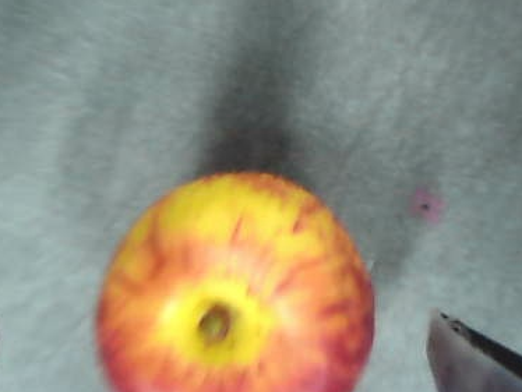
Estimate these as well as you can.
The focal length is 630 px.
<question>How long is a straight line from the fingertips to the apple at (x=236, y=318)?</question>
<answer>Approx. 1.4 centimetres</answer>
